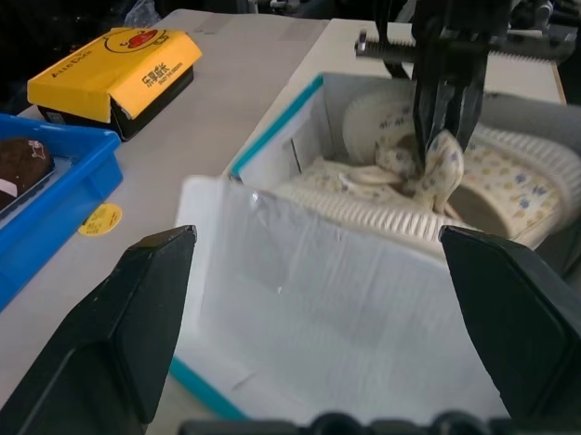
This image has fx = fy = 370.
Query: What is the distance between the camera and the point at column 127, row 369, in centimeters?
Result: 6.1 cm.
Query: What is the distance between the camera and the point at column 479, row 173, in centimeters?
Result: 22.5 cm.
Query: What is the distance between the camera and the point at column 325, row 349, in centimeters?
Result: 20.6 cm.
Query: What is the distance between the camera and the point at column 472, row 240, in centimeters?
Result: 8.7 cm.
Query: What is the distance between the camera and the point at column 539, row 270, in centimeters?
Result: 7.0 cm.
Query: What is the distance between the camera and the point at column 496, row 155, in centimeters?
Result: 23.2 cm.
